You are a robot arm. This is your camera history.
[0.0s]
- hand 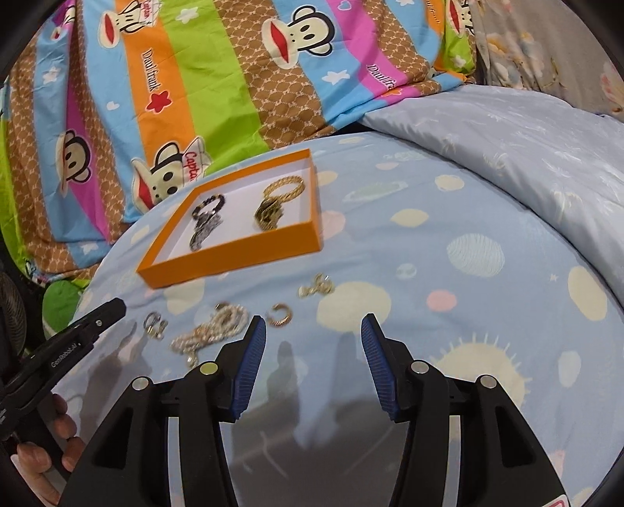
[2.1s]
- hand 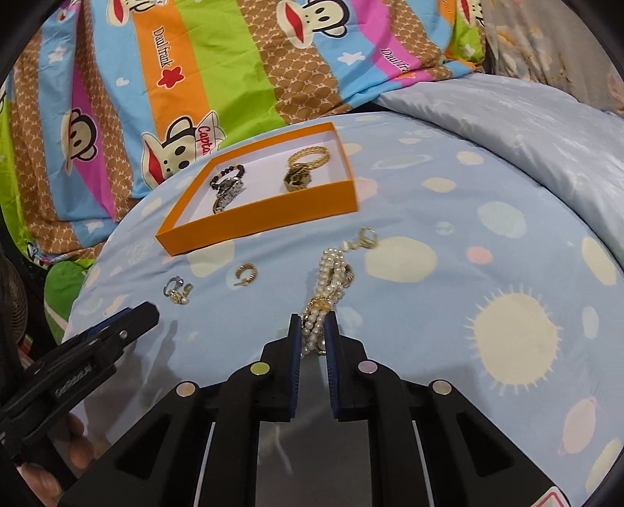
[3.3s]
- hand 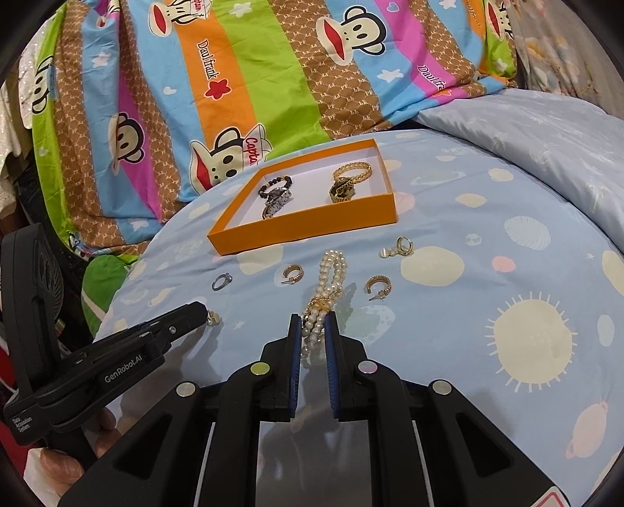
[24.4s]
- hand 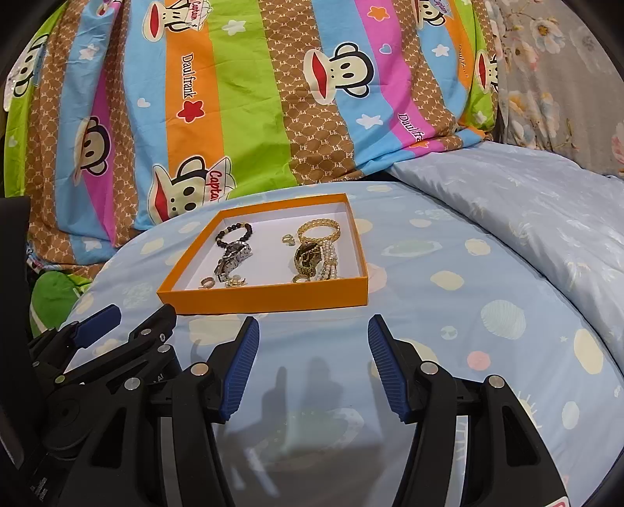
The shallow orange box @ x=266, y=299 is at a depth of 203 mm.
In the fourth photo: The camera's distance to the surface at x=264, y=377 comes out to 158 mm.
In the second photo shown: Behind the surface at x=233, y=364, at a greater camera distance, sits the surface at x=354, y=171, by 121 mm.
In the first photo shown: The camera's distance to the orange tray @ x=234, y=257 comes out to 207 mm.
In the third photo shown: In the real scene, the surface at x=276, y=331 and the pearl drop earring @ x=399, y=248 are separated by 116 mm, point to point.
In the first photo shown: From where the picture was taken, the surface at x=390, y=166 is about 295 mm away.
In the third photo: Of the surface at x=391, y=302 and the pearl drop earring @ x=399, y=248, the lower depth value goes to the surface at x=391, y=302.
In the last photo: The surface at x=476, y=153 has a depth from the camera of 516 mm.
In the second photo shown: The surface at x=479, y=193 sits 179 mm from the camera.
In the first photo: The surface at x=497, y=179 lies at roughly 194 mm from the camera.
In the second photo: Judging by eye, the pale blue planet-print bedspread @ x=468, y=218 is 162 mm from the camera.
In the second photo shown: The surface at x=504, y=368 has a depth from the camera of 89 mm.
